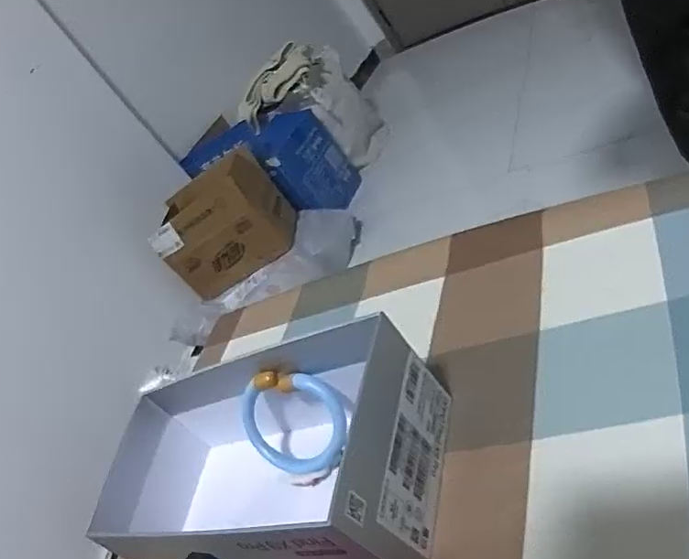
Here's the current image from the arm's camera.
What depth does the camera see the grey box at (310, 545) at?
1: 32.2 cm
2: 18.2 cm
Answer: 2: 18.2 cm
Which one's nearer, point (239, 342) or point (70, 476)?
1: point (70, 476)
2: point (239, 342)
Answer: 2: point (239, 342)
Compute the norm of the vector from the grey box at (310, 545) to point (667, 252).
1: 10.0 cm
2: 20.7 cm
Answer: 2: 20.7 cm
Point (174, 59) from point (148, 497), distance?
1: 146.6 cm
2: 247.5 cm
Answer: 1: 146.6 cm
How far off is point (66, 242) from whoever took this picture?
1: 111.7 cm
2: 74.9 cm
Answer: 1: 111.7 cm
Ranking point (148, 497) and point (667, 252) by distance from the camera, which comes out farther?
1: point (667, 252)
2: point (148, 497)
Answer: 2: point (148, 497)
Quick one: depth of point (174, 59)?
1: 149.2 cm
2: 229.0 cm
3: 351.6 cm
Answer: 1: 149.2 cm
